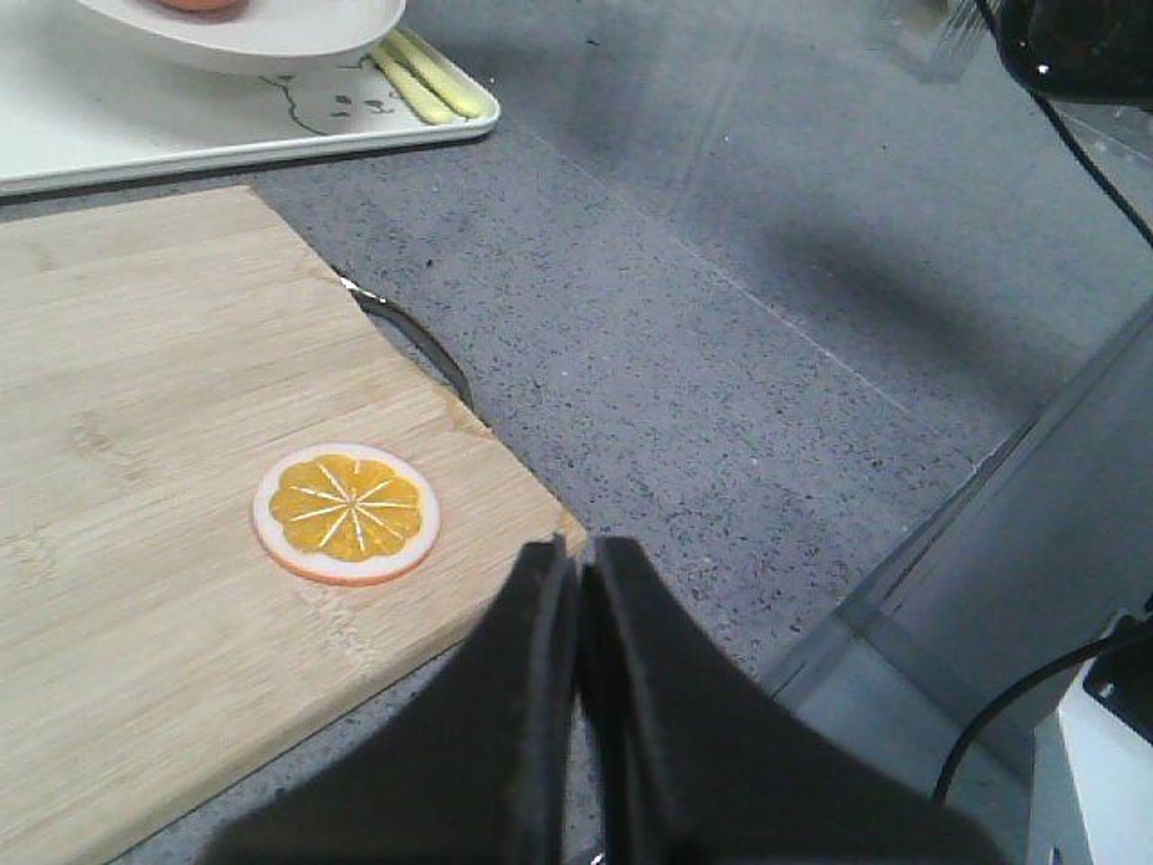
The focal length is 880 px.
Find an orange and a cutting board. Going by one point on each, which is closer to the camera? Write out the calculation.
Orange: at (346, 514), depth ≈ 28.5 cm
Cutting board: at (182, 346), depth ≈ 32.4 cm
Comparison: 28.5 < 32.4
Closer to the camera: orange
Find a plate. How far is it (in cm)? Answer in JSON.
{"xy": [258, 36], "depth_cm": 45.1}
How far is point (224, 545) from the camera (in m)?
0.269
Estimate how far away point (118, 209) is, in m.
0.370
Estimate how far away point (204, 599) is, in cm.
25.6
